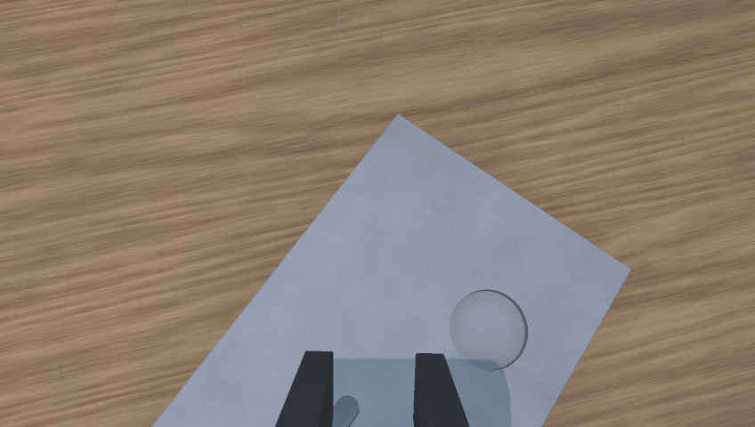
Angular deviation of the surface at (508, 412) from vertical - 90°
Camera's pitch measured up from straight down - 16°
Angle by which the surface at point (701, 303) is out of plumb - 90°
